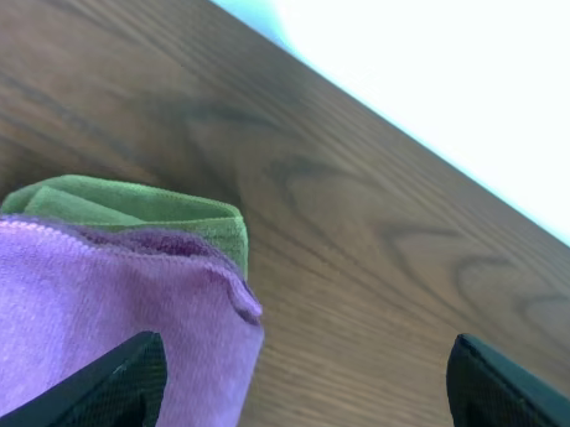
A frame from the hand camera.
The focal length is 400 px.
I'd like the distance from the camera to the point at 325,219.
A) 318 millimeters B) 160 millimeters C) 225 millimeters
A)
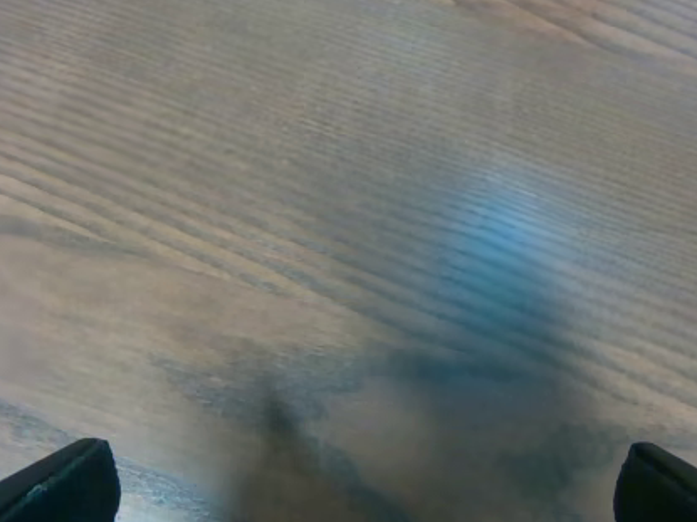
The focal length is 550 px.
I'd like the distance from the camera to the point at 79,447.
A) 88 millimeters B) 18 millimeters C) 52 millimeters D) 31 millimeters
A)
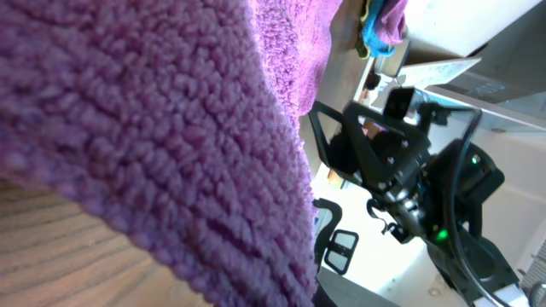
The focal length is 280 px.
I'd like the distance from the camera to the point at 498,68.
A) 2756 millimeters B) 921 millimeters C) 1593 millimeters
C)
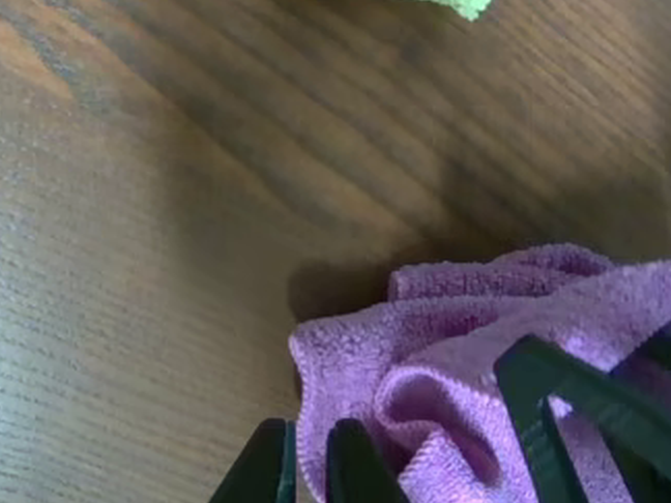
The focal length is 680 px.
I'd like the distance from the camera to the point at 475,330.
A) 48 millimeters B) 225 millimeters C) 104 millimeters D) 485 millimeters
B)
